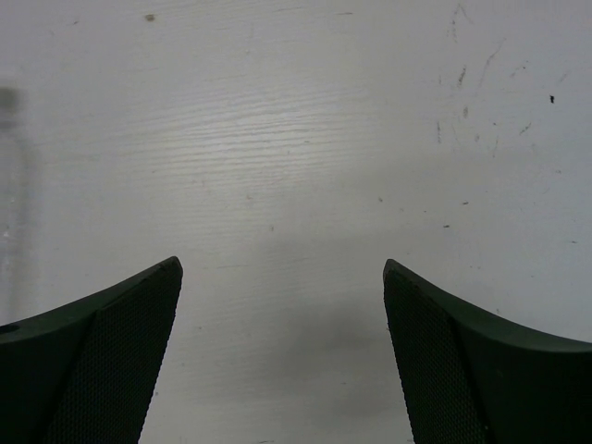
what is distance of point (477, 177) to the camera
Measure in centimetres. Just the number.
26.3
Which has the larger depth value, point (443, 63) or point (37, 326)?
point (443, 63)
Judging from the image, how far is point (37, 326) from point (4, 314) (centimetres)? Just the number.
25.4
